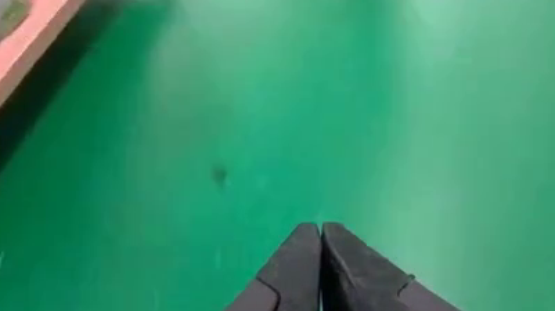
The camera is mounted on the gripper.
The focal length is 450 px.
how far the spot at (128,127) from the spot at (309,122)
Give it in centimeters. About 11.9 cm.
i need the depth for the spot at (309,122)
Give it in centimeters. About 27.0 cm.
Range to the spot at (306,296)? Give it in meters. About 0.068 m.
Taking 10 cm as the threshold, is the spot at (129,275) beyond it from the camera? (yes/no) Yes.
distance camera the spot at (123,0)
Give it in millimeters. About 385 mm.
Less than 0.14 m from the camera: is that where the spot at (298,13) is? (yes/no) No.
